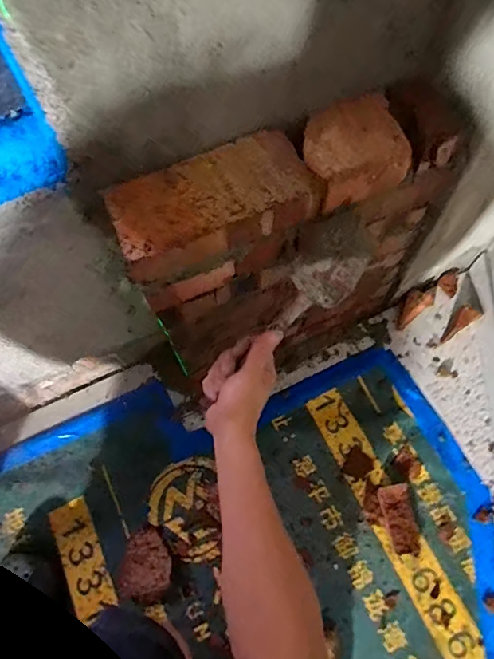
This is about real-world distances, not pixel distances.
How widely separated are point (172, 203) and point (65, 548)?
0.632 metres

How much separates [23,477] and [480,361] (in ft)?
2.873

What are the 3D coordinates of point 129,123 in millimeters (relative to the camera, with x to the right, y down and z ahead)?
(-112, -197, 437)

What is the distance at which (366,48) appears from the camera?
0.483 m

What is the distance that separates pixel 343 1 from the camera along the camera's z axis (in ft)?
1.408

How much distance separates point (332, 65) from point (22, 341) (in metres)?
0.548

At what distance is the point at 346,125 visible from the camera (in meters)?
0.513

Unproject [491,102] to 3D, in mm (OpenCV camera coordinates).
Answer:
(260, -241, 485)

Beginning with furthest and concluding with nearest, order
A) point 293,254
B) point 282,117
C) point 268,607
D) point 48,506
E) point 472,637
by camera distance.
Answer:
point 48,506
point 472,637
point 293,254
point 282,117
point 268,607

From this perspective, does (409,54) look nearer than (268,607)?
No

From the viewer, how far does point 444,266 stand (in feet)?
2.968

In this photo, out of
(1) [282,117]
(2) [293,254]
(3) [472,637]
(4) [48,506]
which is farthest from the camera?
(4) [48,506]

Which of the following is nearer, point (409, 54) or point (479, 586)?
point (409, 54)

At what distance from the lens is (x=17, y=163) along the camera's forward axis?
46.2cm

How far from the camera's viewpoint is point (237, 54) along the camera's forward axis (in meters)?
0.427

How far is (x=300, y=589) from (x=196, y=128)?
47.1 centimetres

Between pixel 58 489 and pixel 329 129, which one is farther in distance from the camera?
pixel 58 489

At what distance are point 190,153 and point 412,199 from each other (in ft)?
0.945

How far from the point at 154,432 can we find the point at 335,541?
37.2 cm

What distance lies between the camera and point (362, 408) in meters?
0.852

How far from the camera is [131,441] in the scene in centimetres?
85.1

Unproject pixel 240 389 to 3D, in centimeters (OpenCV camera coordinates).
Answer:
(-0.8, 6.8, 51.6)

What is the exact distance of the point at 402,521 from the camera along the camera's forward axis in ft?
2.491
